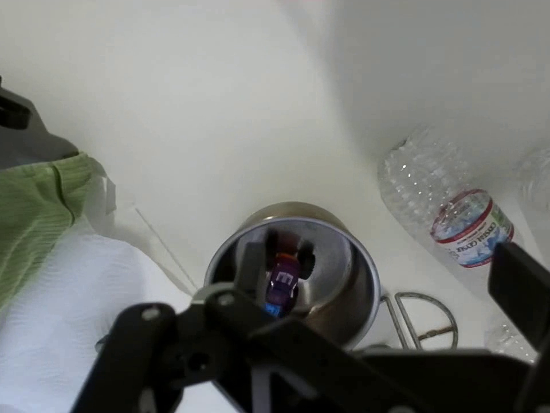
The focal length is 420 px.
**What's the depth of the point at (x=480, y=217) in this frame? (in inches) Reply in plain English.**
The distance between the camera and the point at (x=480, y=217) comes out to 14.0 inches.

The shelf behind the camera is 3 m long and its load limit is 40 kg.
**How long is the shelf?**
The shelf is 3 m long.

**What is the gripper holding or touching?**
Can't tell for sure; possibly a small purple object

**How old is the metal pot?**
Can't tell from the photo

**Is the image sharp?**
No, it looks somewhat soft and grainy.

